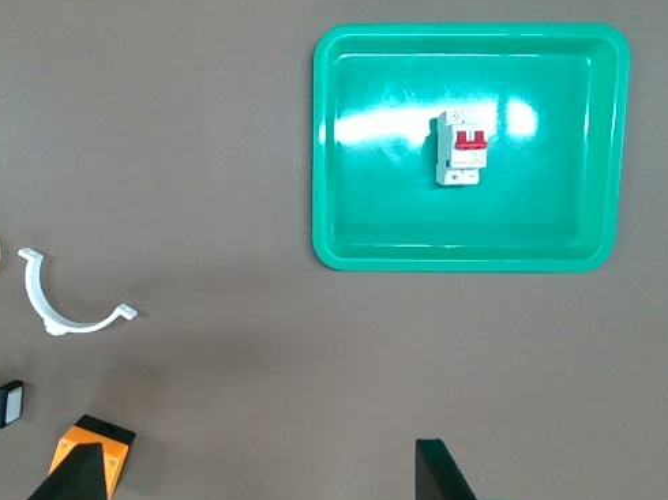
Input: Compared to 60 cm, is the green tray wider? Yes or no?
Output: No
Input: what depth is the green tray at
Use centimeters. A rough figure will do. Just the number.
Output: 58
